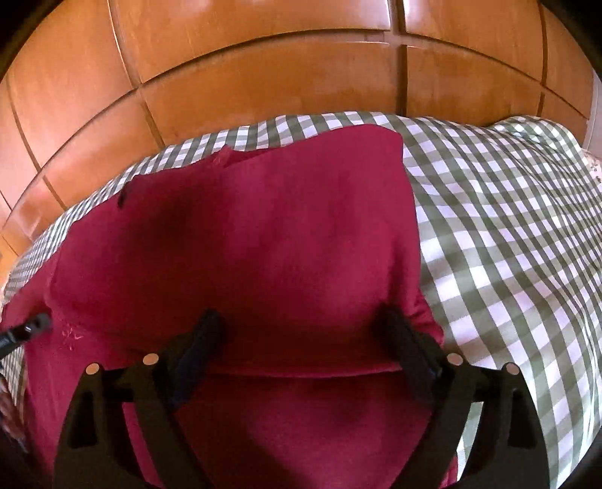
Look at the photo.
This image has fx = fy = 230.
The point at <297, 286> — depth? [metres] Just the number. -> 0.113
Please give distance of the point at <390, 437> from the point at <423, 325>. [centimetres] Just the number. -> 5.6
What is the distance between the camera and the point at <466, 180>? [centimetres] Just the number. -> 16.7
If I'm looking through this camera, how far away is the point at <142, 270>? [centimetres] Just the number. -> 13.9
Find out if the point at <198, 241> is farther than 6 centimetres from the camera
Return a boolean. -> true
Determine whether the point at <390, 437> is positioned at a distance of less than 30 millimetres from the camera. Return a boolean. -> false
